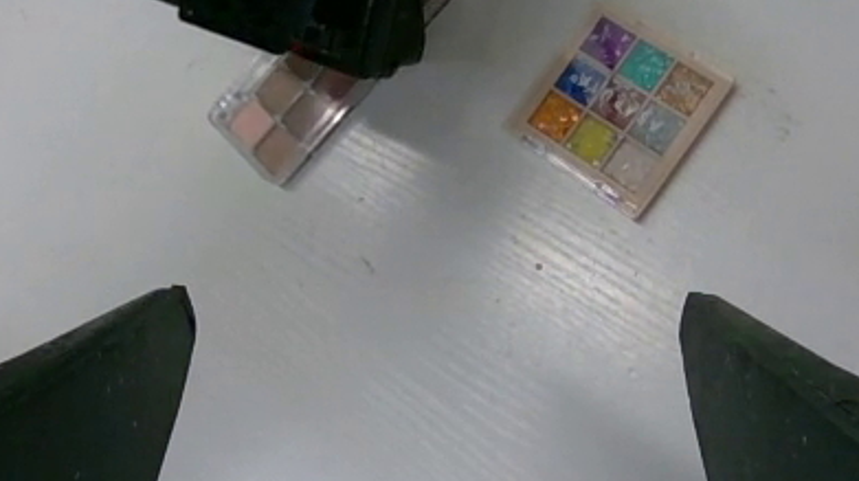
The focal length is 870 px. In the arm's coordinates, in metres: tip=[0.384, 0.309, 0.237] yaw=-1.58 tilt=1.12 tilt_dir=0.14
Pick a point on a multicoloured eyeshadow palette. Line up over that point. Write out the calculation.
Multicoloured eyeshadow palette: pixel (618, 110)
Spot straight below the gripper: (612, 362)
Gap right in the image ≈ 0.007 m
Gap up in the image ≈ 0.102 m
Image right, in the arm's axes = (cos(yaw), sin(yaw)) = (cos(-1.58), sin(-1.58)) = (-0.009, -1.000)
Image up, in the arm's axes = (-sin(yaw), cos(yaw)) = (1.000, -0.009)
Move = gap right * image right + gap up * image up = 0.007 * (-0.009, -1.000) + 0.102 * (1.000, -0.009) = (0.102, -0.008) m
Goal = tip + move = (0.384, 0.309) + (0.102, -0.008) = (0.486, 0.301) m
Distance to move = sqrt(0.102^2 + (-0.008)^2) = 0.102 m
Lined up before moving (within 0.02 m)? 0.102 >= 0.02, so no
